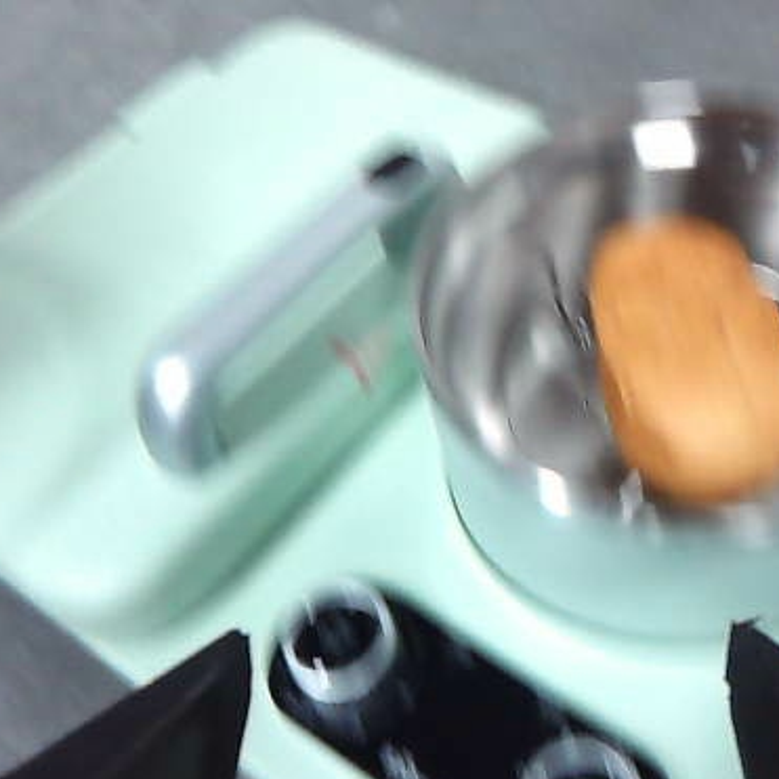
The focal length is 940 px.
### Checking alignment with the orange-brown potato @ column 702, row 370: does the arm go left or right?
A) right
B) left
A) right

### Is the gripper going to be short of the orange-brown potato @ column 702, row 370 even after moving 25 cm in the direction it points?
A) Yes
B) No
B) No

